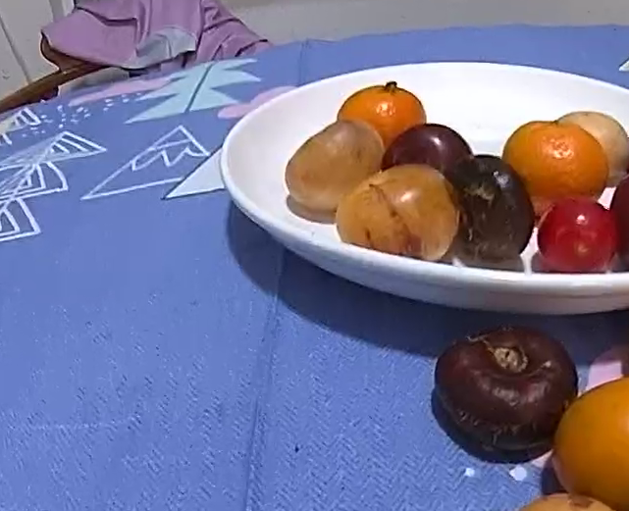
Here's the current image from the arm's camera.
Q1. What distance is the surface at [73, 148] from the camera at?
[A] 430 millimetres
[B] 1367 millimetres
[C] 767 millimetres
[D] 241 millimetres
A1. A

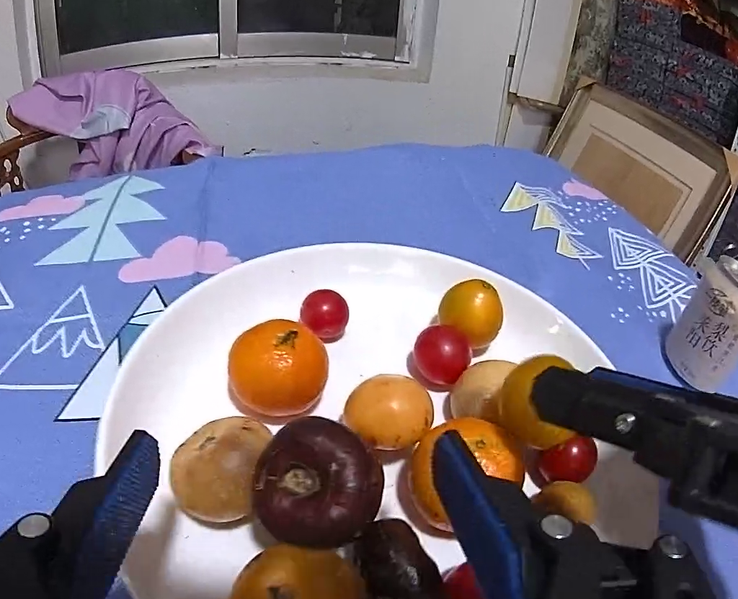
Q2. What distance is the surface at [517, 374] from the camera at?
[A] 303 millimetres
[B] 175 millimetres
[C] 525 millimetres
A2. B

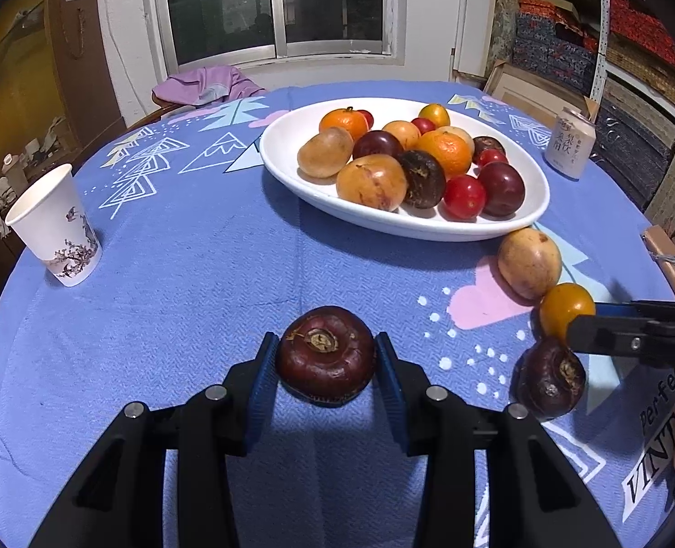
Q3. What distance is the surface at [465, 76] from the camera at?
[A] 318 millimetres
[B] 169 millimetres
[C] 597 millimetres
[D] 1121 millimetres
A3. D

